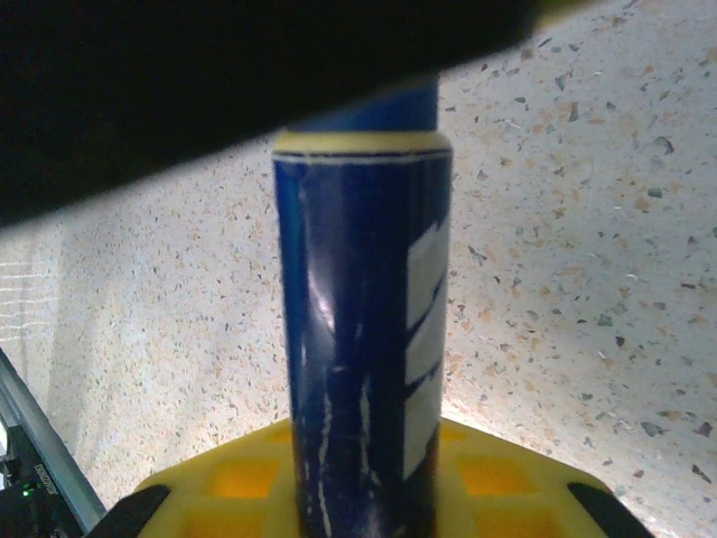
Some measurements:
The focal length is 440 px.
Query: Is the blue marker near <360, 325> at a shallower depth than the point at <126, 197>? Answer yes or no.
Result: Yes
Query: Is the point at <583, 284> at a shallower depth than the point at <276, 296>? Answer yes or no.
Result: Yes
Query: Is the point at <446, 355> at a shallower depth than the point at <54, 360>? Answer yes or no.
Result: Yes
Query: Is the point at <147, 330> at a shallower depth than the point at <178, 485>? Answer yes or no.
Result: No
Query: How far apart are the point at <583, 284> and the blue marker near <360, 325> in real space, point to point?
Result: About 8.4 centimetres
